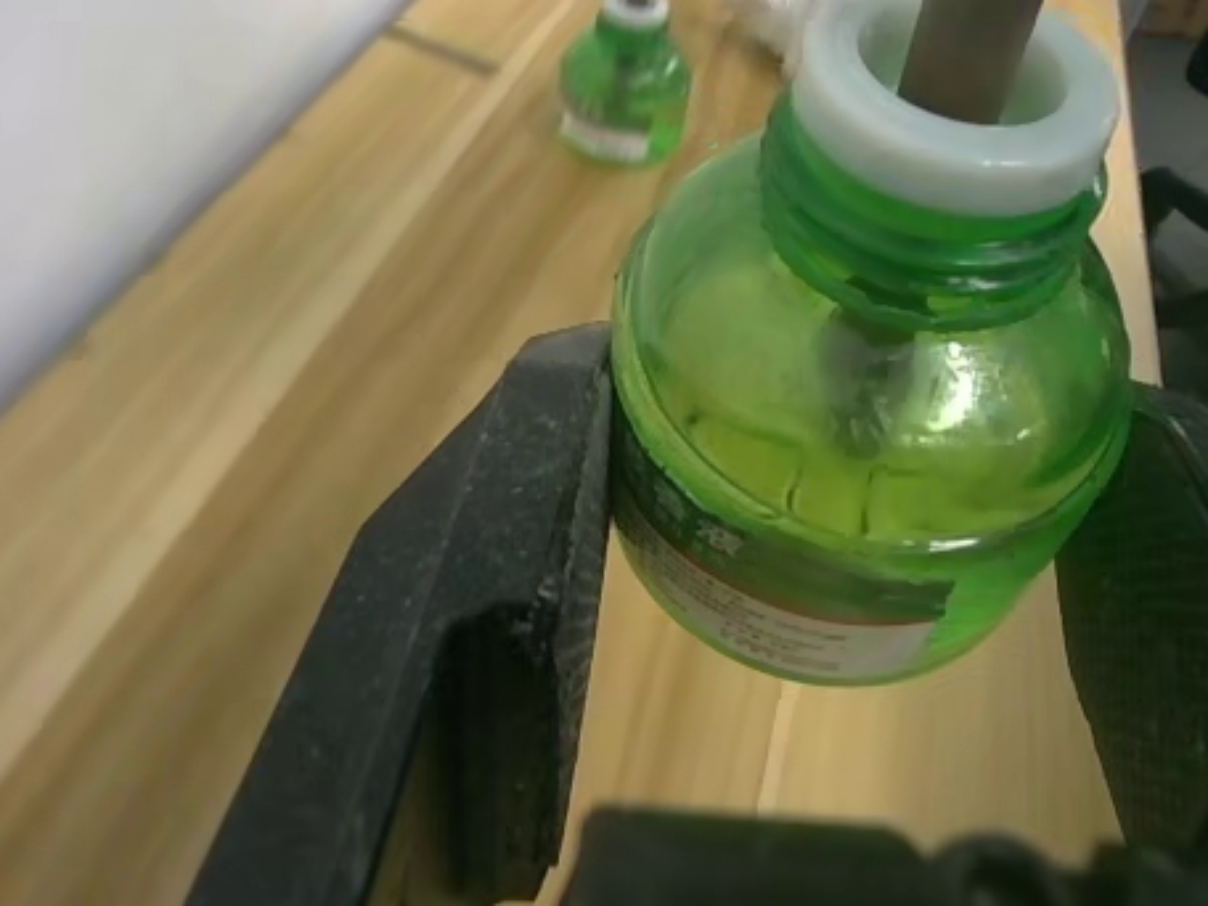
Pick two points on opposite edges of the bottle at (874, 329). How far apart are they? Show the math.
Real span ≈ 4.0 cm
Edges: (612, 334), (1121, 325)
Span in pixels = √((1121 − 612)² + (334 − 325)²) = 509 px
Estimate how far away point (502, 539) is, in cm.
6.5
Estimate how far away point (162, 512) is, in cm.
25.3
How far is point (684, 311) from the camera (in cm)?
7.9
